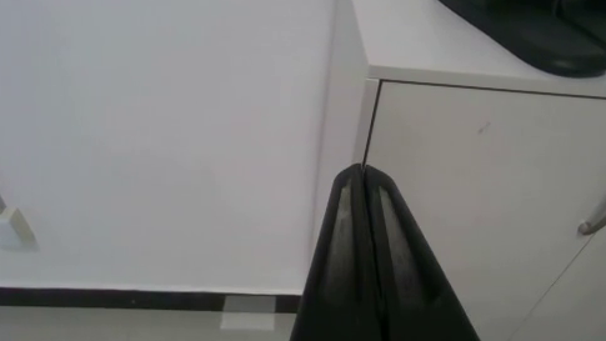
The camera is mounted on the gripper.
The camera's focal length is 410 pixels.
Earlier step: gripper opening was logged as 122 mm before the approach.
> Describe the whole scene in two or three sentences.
A white cabinet with a metal handle fills the right side, with a black object resting on top of it. A plain white wall with a dark strip along its base is on the left. Black gripper fingers reach up from the bottom of the frame.
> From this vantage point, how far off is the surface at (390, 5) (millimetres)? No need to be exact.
Roughly 408 millimeters.
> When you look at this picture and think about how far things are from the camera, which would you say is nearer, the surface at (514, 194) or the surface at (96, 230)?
That's the surface at (514, 194).
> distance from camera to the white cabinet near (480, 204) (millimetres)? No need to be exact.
The white cabinet near (480, 204) sits about 387 millimeters away.
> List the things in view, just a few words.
Gripper fingers, white cabinet, metal handle, black object, white wall, dark baseboard
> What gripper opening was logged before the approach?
The logged gripper opening was 122 mm.
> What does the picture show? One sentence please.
A black two-fingered gripper is in front of a white cabinet standing by a plain white wall.
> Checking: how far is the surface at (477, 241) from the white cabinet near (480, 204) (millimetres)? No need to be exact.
roughly 60 millimeters
